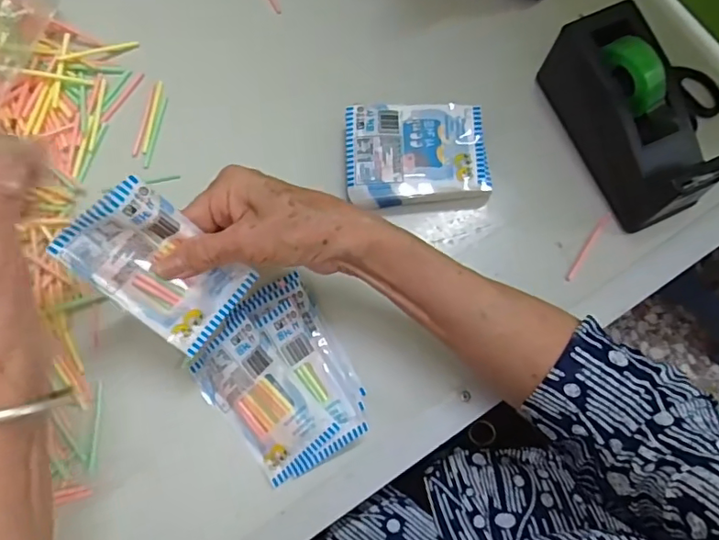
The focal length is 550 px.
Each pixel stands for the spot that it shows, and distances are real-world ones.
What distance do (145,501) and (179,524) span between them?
2.8 centimetres

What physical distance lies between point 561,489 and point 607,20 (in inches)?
13.49

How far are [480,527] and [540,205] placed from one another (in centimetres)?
23.9

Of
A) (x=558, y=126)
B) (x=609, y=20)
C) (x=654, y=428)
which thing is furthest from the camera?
(x=558, y=126)

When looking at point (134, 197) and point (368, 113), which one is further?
point (368, 113)

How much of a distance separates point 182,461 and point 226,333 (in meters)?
0.093

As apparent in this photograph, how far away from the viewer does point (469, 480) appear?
42.5cm

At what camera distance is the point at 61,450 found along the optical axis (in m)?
0.387

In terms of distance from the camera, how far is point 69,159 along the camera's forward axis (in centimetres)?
43.6

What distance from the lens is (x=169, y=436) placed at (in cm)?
39.3

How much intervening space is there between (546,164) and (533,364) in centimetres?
18.2

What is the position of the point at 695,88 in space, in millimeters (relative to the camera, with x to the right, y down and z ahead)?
(274, -148, 435)

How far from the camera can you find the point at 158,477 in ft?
1.272

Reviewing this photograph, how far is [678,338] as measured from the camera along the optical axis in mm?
1026

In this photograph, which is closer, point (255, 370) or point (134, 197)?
point (134, 197)

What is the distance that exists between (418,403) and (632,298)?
0.576 ft

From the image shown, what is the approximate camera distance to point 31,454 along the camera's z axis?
0.886 feet

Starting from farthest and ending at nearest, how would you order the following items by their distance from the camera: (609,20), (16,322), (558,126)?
(558,126) > (609,20) > (16,322)

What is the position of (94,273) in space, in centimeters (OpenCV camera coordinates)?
(-14.8, 0.2, 31.3)

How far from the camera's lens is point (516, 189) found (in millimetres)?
429

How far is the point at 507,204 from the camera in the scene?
0.428m

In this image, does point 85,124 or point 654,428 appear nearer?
point 654,428

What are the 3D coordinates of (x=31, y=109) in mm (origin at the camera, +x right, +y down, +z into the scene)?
(-257, -126, 438)
